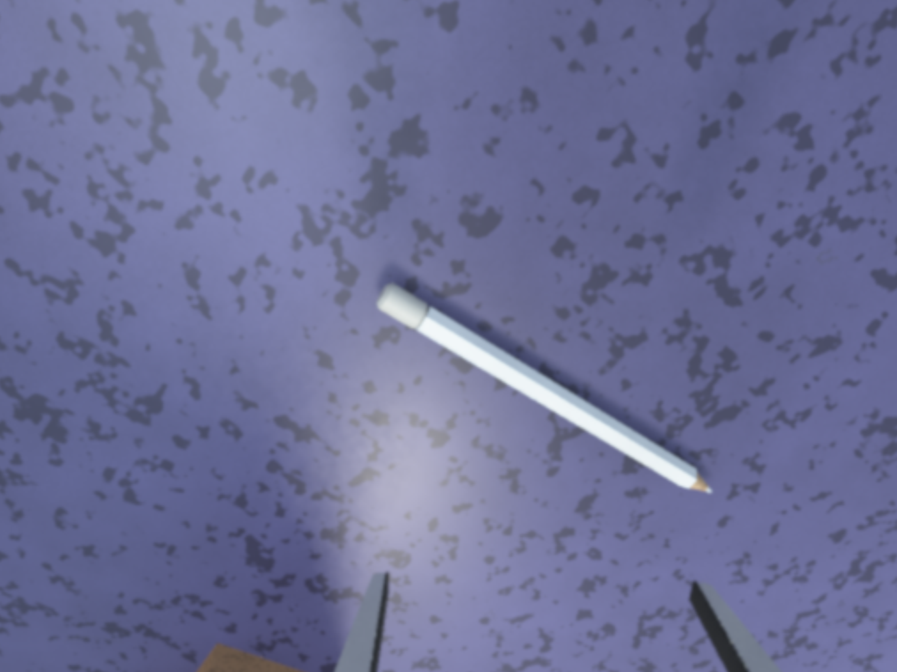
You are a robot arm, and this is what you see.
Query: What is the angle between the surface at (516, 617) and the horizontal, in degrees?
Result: 0°
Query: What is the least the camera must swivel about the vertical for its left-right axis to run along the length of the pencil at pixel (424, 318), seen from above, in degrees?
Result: 34°
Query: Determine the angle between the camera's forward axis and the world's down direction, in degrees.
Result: 25°
